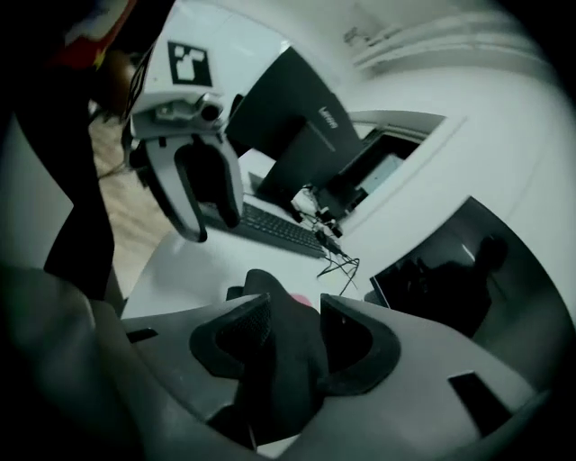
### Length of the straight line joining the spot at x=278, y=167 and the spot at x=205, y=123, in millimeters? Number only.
354

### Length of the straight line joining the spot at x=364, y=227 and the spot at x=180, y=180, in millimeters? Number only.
756

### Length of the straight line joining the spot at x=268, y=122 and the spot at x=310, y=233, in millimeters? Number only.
410

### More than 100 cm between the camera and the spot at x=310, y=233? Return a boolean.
false

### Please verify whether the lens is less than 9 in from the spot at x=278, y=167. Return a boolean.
false

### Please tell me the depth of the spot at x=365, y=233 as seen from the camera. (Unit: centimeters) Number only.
65.9

